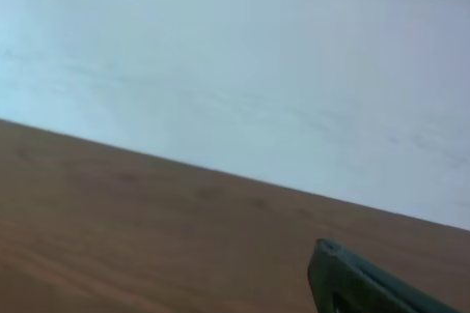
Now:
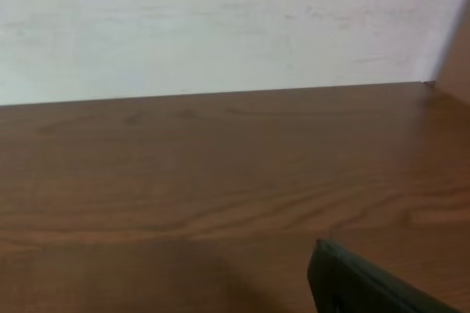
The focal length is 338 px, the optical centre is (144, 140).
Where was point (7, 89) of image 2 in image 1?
[99, 128]
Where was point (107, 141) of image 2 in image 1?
[175, 208]
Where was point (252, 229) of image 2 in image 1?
out of view
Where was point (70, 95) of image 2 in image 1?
[151, 150]
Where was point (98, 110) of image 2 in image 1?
[173, 172]
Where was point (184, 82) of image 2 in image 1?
[261, 170]
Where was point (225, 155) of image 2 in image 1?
[287, 262]
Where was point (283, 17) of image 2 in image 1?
[381, 138]
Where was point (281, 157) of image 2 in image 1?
hidden
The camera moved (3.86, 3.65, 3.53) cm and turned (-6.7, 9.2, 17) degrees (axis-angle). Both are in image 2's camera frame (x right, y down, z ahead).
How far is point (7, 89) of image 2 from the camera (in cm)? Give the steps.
Match in image 1: (99, 128)
Lens distortion: small
Without the rotation = (99, 128) rotated by (6.7, -9.2, -17) degrees = (35, 110)
Disparity in x = 35 − 7 = 28 px
Pixels from centre = 35 − 144 = -109 px
Depth = (focal length × move right − pixels from centre × move ahead) / disparity = (338 × 3.86 − (-109) × 3.53) / 28 = (1304.68 − (-384.77)) / 28 = 1689.45 / 28 = 60.3 cm
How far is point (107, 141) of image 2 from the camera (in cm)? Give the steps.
Match in image 1: (175, 208)
Lens distortion: small
Without the rotation = (175, 208) rotated by (6.7, -9.2, -17) degrees = (134, 164)
Disparity in x = 134 − 107 = 27 px
Pixels from centre = 134 − 144 = -10 px
Depth = (focal length × move right − pixels from centre × move ahead) / disparity = (338 × 3.86 − (-10) × 3.53) / 27 = (1304.68 − (-35.3)) / 27 = 1339.98 / 27 = 49.6 cm
